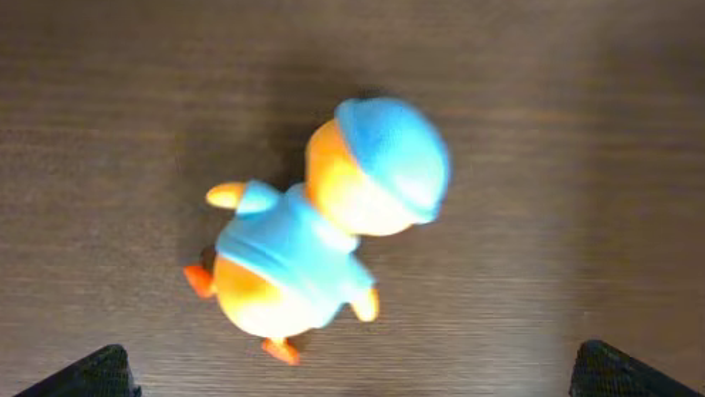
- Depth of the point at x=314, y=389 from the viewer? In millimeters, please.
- Roughly 212mm.
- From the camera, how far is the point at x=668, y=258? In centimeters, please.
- Roughly 20.4cm.
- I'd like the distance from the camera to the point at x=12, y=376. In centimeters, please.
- Roughly 21.8cm.
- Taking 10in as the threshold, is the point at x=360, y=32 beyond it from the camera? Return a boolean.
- False
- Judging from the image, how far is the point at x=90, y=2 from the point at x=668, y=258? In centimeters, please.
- Roughly 28.9cm.
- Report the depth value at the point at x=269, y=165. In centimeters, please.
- Roughly 21.2cm.
